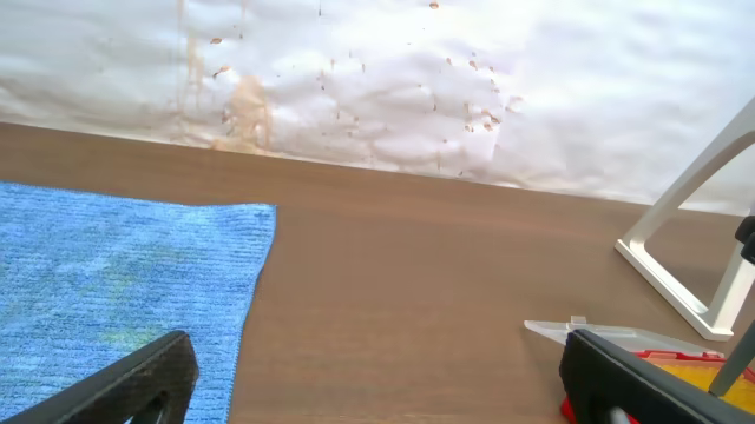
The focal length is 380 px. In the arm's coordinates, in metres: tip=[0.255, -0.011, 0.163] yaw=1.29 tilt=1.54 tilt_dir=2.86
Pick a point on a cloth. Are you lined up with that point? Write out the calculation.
Cloth: pixel (112, 289)
Spot straight below the gripper: below the image
Error right in the image ≈ -0.201 m
Error up in the image ≈ 0.168 m
Image right, in the arm's axes = (cos(yaw), sin(yaw)) = (cos(1.29), sin(1.29)) = (0.277, 0.961)
Image up, in the arm's axes = (-sin(yaw), cos(yaw)) = (-0.961, 0.277)
Move = error right × image right + error up × image up = -0.201 × (0.277, 0.961) + 0.168 × (-0.961, 0.277) = (-0.217, -0.147) m
Target = tip + move = (0.255, -0.011) + (-0.217, -0.147) = (0.038, -0.158) m
Length of the move = √((-0.217)² + (-0.147)²) = 0.262 m
Lined up (within 0.02 m)? 0.262 ≥ 0.02, so no
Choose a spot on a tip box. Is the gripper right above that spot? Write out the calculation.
Tip box: pixel (661, 348)
Spot straight below the gripper: below the image
Error right in the image ≈ 0.295 m
Error up in the image ≈ 0.206 m
Image right, in the arm's axes = (cos(yaw), sin(yaw)) = (cos(1.29), sin(1.29)) = (0.277, 0.961)
Image up, in the arm's axes = (-sin(yaw), cos(yaw)) = (-0.961, 0.277)
Move = error right × image right + error up × image up = 0.295 × (0.277, 0.961) + 0.206 × (-0.961, 0.277) = (-0.116, 0.341) m
Target = tip + move = (0.255, -0.011) + (-0.116, 0.341) = (0.139, 0.330) m
Length of the move = √((-0.116)² + 0.341²) = 0.360 m
Lined up (within 0.02 m)? 0.360 ≥ 0.02, so no
